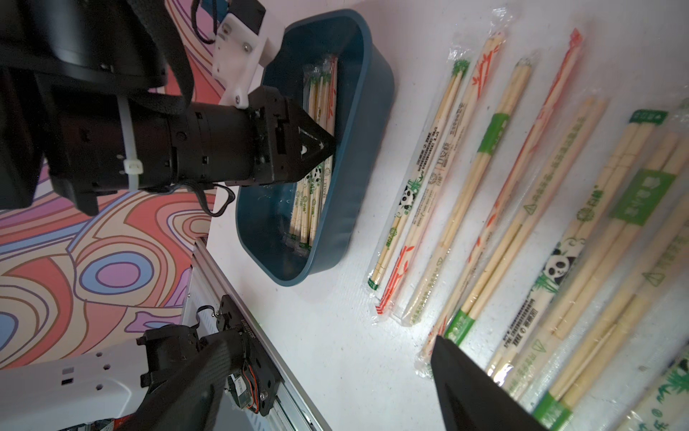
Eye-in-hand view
Are my fingertips within 200 millimetres of the dark teal storage box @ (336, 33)? Answer: no
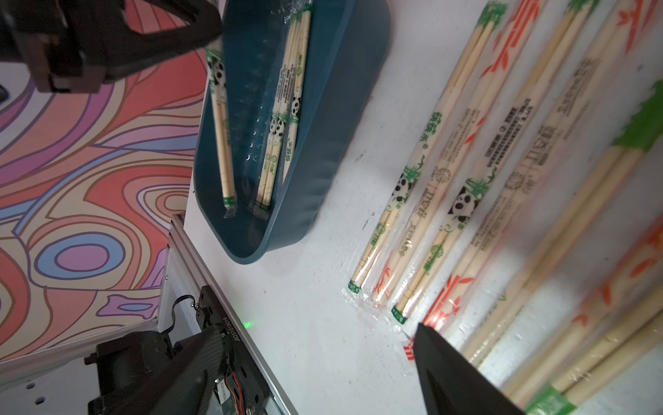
Are my fingertips within 370 millimetres of the dark teal storage box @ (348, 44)? Answer: yes
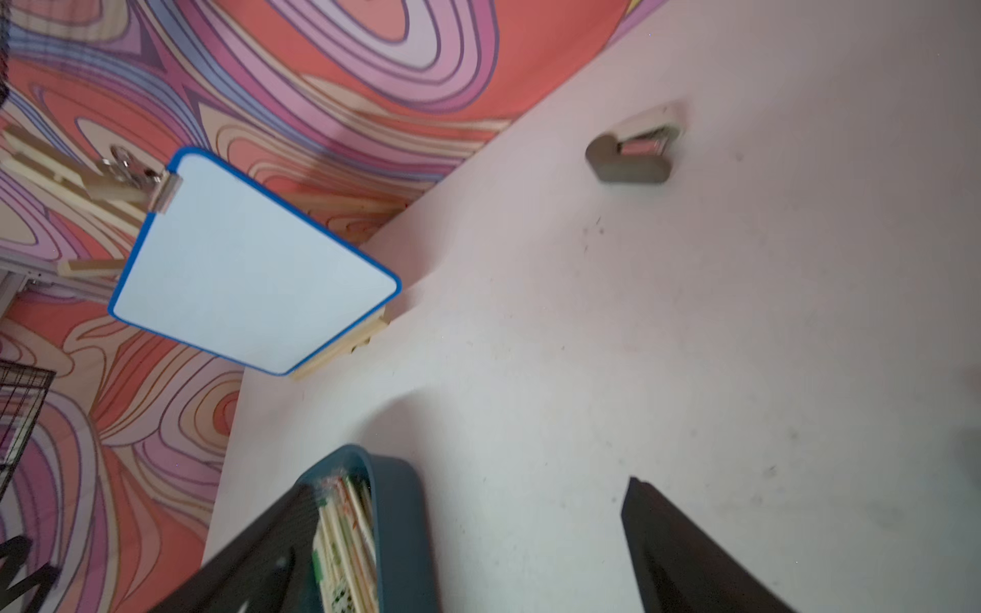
Are my fingertips within 190 millimetres of the dark teal storage box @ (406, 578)? Answer: no
